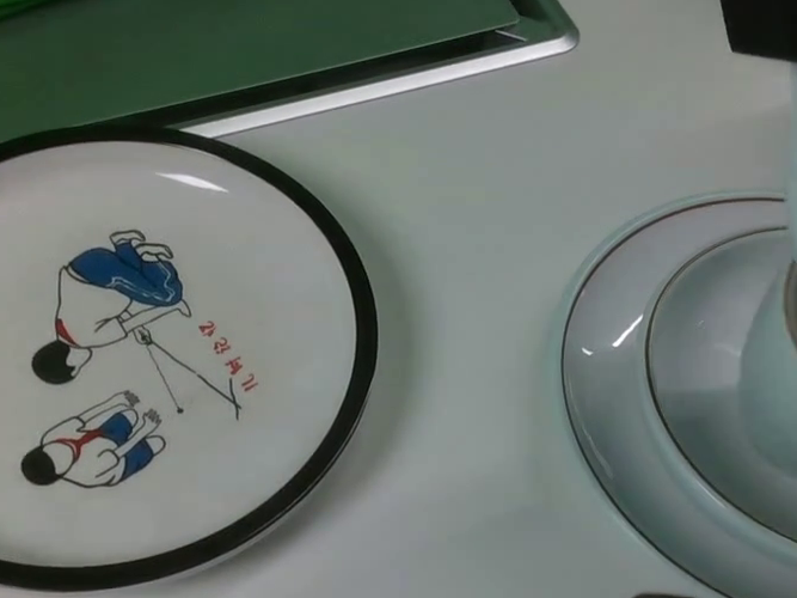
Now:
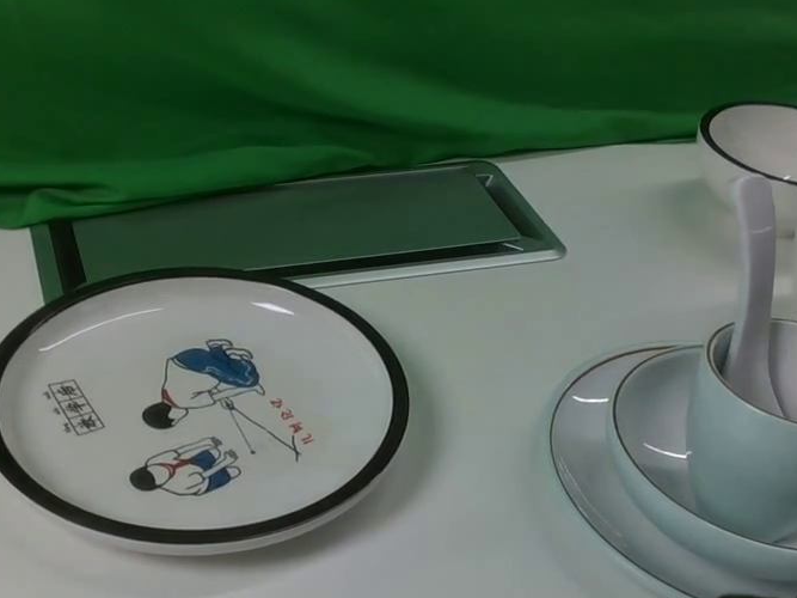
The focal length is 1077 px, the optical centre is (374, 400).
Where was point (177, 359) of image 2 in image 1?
[73, 268]
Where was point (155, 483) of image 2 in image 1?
[55, 472]
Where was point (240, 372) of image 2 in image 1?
[157, 282]
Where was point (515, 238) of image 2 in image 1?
[512, 22]
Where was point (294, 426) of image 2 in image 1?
[232, 363]
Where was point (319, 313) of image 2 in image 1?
[253, 188]
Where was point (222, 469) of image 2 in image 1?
[142, 441]
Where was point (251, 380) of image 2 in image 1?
[172, 295]
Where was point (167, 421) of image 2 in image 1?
[66, 371]
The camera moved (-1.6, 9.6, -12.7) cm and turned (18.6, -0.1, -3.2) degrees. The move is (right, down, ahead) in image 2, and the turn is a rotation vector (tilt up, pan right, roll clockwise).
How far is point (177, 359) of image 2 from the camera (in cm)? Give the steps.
Same point in image 1: (73, 268)
Lens distortion: small
Without the rotation = (73, 268) rotated by (-18.6, 0.1, 3.2) degrees = (70, 604)
Disparity in y = 604 − 359 = 245 px
Pixels from centre = 604 − 400 = 204 px
Depth = (focal length × move down − pixels from centre × move ahead) ÷ disparity = (1077 × 9.6 − 204 × (-12.7)) ÷ 245 = (10339.2 − (-2590.8)) ÷ 245 = 12930 ÷ 245 = 52.8 cm
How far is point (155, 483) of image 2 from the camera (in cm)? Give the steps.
Same point in image 1: (55, 472)
Lens distortion: small
Without the rotation = (55, 472) rotated by (-18.6, 0.1, 3.2) degrees = (19, 824)
Disparity in y = 824 − 483 = 341 px
Pixels from centre = 824 − 400 = 424 px
Depth = (focal length × move down − pixels from centre × move ahead) ÷ disparity = (1077 × 9.6 − 424 × (-12.7)) ÷ 341 = (10339.2 − (-5384.8)) ÷ 341 = 15724 ÷ 341 = 46.1 cm
